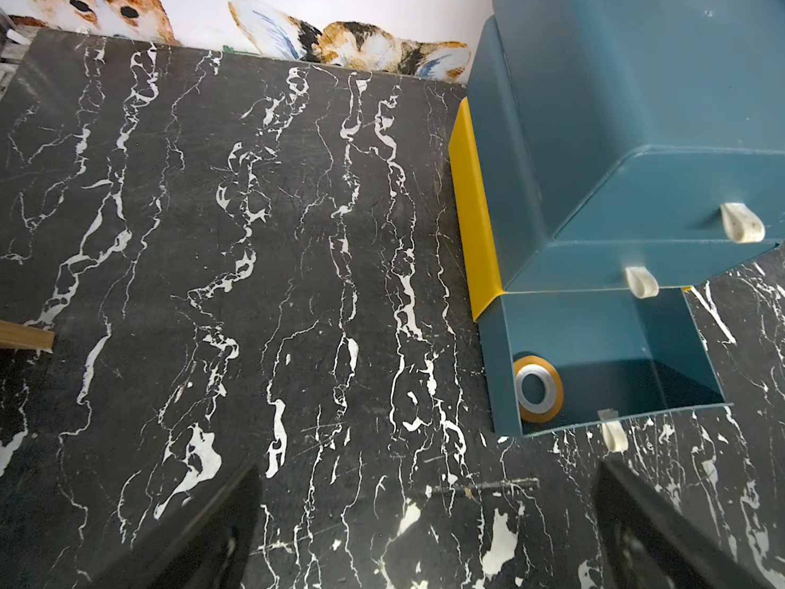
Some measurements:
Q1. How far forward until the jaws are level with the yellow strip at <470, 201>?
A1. 26.8 cm

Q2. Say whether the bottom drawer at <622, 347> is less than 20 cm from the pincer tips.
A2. No

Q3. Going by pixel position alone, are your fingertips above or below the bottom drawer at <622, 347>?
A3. Below

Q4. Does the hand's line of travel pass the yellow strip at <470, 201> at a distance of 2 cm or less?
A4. No

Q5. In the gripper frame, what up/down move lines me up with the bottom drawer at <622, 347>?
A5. Down by 13.3 cm

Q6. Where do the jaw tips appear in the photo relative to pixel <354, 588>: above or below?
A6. Above

